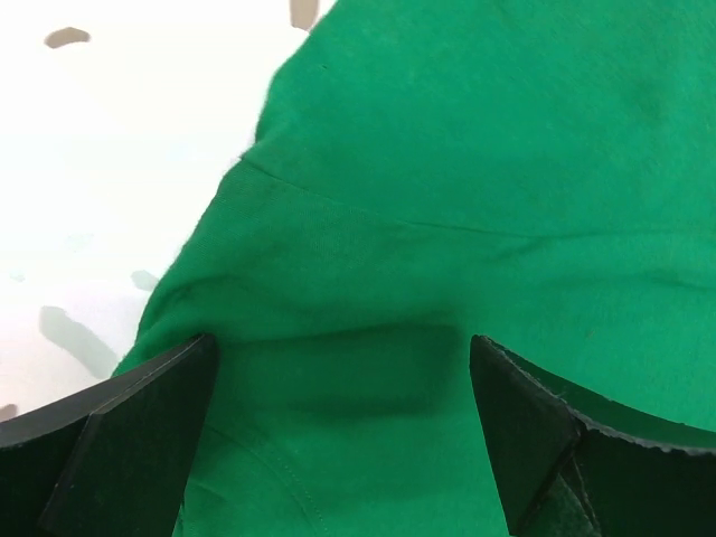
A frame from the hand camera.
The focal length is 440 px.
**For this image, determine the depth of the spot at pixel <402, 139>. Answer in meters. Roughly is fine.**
0.15 meters

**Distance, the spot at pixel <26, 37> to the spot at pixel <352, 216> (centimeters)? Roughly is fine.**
11 centimeters

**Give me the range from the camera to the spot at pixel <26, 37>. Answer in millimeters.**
134 millimeters

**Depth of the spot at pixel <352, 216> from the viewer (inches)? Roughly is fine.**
6 inches

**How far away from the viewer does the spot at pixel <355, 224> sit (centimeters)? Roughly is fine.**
15 centimeters

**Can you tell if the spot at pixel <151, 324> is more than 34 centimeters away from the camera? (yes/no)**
no

